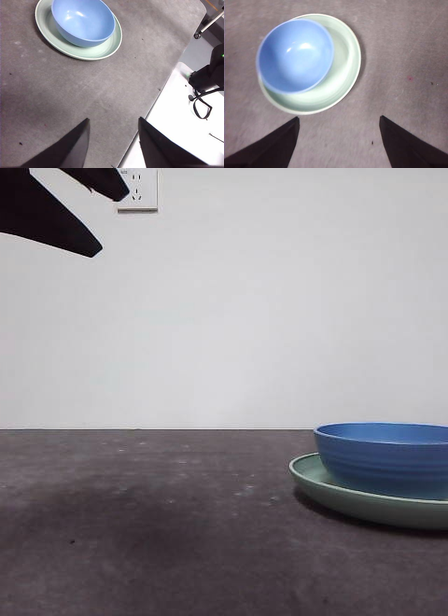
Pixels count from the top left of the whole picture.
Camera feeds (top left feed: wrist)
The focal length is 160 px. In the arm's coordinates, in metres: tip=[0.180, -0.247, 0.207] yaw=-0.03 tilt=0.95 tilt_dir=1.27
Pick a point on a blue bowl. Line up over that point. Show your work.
Blue bowl: at (83, 21)
Going straight down, the gripper lands at: (76, 154)
Gap right in the picture ≈ -0.023 m, after correcting for the viewing angle (in raw pixels, the point is right of the landing spot)
Gap up in the picture ≈ 0.302 m
Picture right, in the arm's axes = (cos(yaw), sin(yaw)) = (cos(-0.03), sin(-0.03)) = (1.000, -0.030)
Picture up, in the arm's axes = (-sin(yaw), cos(yaw)) = (0.030, 1.000)
Move = gap right · picture right + gap up · picture up = -0.023 · (1.000, -0.030) + 0.302 · (0.030, 1.000) = (-0.014, 0.303) m
New position = tip + move = (0.180, -0.247) + (-0.014, 0.303) = (0.166, 0.056) m
Length of the move = √((-0.014)² + 0.303²) = 0.303 m
Lined up to begin with (within 0.02 m)? 0.303 ≥ 0.02, so no
